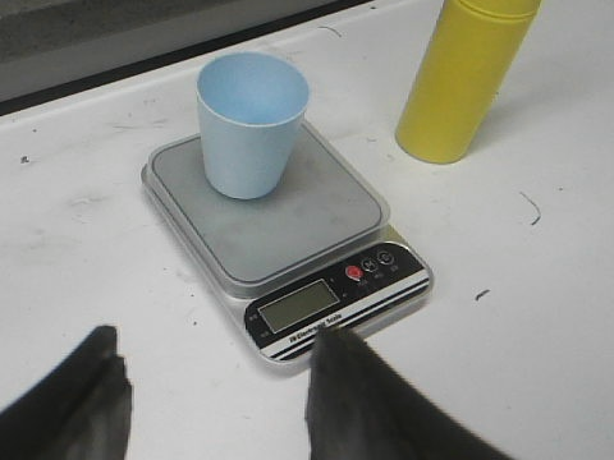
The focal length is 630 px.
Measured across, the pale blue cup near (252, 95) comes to 64 mm.
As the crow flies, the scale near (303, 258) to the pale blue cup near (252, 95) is 121 mm.
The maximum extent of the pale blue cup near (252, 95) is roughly 99 mm.
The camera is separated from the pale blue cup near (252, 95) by 442 mm.
